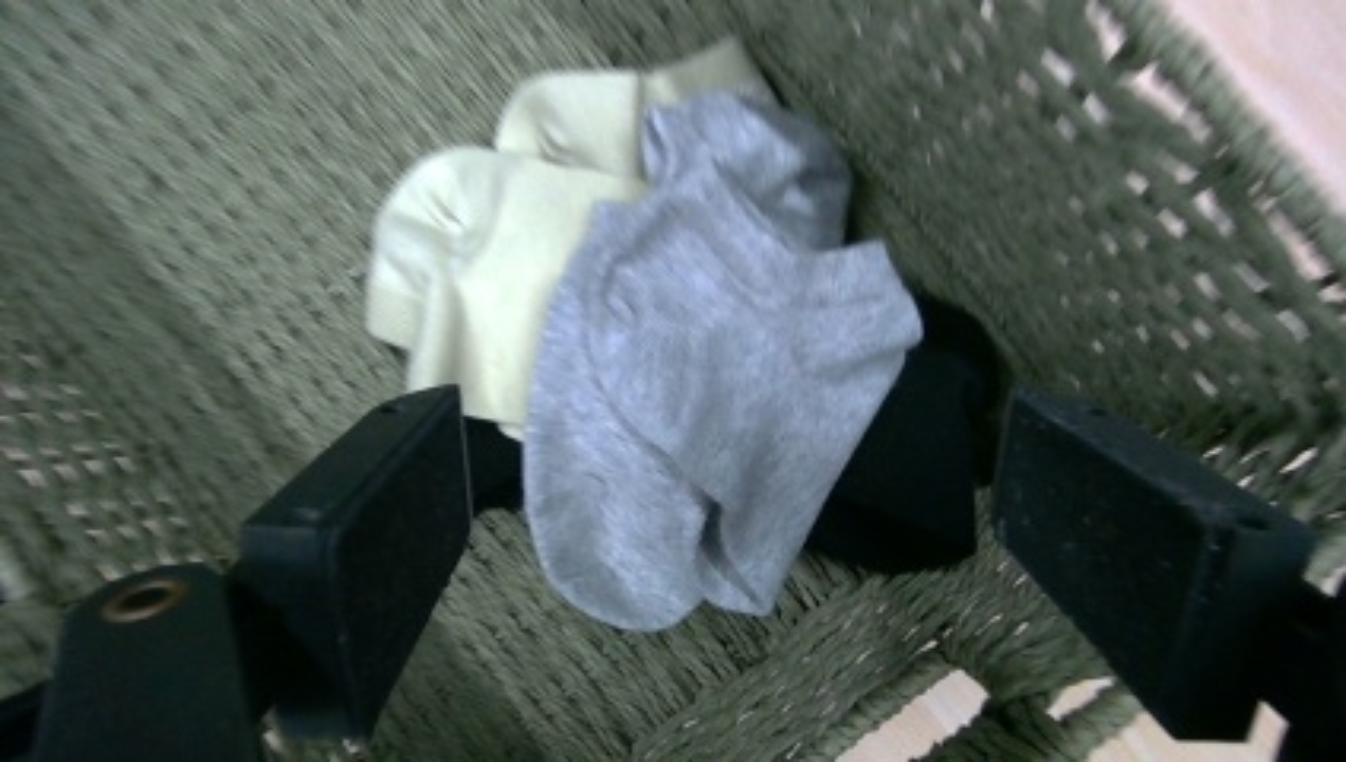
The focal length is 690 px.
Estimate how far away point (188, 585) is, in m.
0.061
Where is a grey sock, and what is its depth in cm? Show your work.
Location: (731, 334)
Endpoints: (577, 606), (829, 143)
Apparent size = √((829 - 577)² + (606 - 143)²) = 527 px
Real size ≈ 14.6 cm
Distance from the camera = focal length · real size / apparent size = 690 · 14.6 / 527 = 19.1 cm
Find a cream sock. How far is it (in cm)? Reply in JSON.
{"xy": [484, 217], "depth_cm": 21.0}
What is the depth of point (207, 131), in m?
0.237
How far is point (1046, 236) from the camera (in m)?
0.169
